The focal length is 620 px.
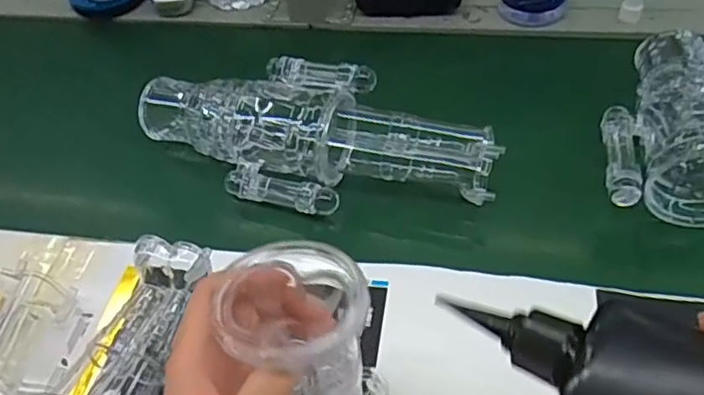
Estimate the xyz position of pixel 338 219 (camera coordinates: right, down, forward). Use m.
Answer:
(-0.011, 0.018, 0.494)

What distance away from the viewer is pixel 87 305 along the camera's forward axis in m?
0.441

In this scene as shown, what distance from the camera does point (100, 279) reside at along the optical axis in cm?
45.4

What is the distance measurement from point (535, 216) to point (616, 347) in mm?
267

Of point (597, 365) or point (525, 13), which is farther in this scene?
point (525, 13)

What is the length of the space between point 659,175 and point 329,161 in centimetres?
24.3

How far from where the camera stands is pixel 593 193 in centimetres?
46.6

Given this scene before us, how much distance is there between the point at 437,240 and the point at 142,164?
2.581 feet

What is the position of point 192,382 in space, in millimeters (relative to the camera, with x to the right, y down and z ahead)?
(-71, 83, 278)

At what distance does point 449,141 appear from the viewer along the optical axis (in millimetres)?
480

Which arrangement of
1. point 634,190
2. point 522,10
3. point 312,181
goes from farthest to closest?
point 522,10 → point 312,181 → point 634,190

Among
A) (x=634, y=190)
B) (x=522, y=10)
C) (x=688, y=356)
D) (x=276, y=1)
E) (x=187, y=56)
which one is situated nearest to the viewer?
(x=688, y=356)

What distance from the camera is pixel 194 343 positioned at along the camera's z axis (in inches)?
11.25

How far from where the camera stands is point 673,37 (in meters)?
0.530

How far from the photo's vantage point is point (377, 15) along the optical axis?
2.150ft

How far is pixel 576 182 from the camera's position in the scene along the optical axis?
471 mm

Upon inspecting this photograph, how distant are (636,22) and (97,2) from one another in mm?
562

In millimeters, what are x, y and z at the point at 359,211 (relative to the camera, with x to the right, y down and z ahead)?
(6, 11, 490)

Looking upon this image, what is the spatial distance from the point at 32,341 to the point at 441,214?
0.303 metres

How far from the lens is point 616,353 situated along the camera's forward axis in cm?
21.7

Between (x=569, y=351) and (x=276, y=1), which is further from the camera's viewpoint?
(x=276, y=1)

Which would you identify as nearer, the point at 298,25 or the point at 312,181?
the point at 312,181

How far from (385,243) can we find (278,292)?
0.610ft
